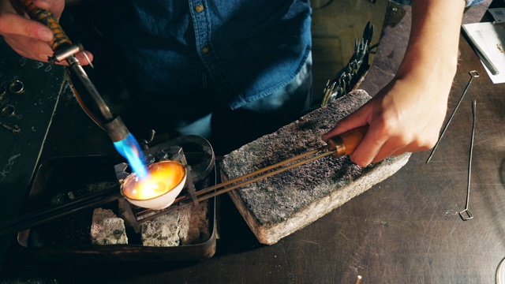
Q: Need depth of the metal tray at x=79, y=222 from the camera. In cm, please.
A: 48.6 cm
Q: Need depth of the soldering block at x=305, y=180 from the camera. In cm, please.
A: 49.6 cm
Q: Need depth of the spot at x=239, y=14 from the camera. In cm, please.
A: 54.4 cm
